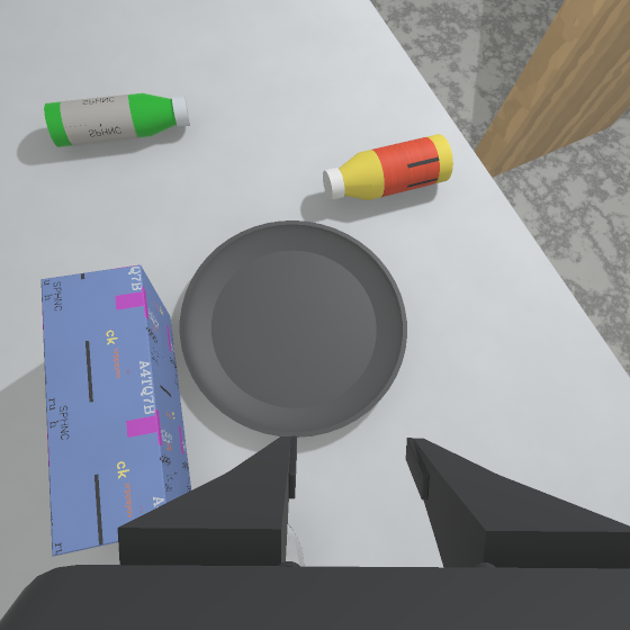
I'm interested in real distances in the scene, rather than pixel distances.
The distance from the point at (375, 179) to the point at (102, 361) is 0.305 m.
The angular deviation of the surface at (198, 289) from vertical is 57°.
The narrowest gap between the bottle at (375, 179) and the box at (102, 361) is 0.195 m.
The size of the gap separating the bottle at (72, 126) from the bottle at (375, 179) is 0.150 m.
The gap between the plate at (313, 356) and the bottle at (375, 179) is 0.028 m.
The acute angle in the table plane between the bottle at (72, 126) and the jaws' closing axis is 12°.
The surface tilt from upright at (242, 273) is 88°.
